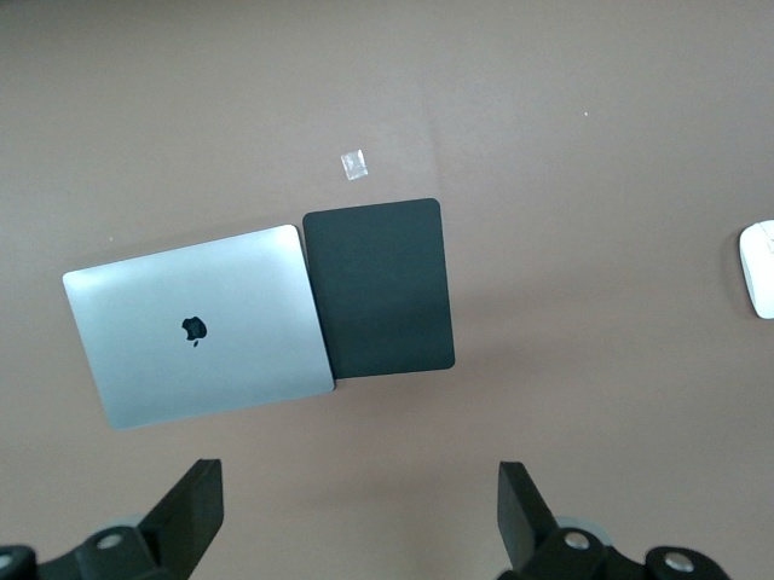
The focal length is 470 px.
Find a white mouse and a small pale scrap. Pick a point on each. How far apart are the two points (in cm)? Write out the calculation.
White mouse: pixel (756, 241), depth ≈ 52.7 cm
Small pale scrap: pixel (353, 162), depth ≈ 53.9 cm
Offset in the image plane ≈ 46.7 cm
Depth offset = 53.9 − 52.7 = 1.2 cm
Straight-line distance = √(offset in the image plane² + depth offset²) = √(46.7² + 1.2²) = 46.7 cm
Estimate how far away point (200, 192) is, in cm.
55.5
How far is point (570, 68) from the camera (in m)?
0.509
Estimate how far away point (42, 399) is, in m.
0.615
